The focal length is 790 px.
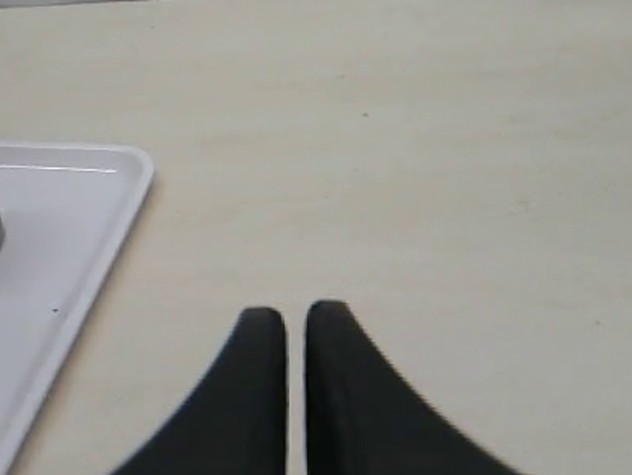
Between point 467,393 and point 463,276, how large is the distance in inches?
2.90

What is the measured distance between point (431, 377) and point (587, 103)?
262 millimetres

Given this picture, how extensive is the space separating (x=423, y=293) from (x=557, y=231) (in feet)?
0.288

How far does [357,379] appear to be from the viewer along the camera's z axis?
9.7cm

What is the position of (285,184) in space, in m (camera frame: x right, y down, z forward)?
(-0.018, -0.031, 0.469)

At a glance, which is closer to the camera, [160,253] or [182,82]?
[160,253]

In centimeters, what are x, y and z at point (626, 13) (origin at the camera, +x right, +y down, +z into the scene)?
(24.2, -17.6, 63.1)

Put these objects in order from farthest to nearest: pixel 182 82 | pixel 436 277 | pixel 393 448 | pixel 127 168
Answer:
pixel 182 82 → pixel 127 168 → pixel 436 277 → pixel 393 448

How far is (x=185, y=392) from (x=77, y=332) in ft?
0.202

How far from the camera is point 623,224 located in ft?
1.426

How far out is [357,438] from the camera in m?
0.082

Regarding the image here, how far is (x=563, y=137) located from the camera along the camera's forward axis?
499mm

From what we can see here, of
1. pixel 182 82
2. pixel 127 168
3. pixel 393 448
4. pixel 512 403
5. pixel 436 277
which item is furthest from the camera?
pixel 182 82

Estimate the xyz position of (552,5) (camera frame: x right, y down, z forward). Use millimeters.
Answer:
(191, -189, 649)

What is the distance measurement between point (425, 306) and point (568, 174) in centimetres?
14.1

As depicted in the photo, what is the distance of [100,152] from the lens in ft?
1.573

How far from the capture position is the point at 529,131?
507mm

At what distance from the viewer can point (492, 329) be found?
1.241ft

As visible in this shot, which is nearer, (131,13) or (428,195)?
(428,195)

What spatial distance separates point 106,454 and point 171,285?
0.327 ft

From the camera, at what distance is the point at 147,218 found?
44.7 cm

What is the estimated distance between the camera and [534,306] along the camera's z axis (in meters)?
0.389

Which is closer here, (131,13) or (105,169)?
(105,169)
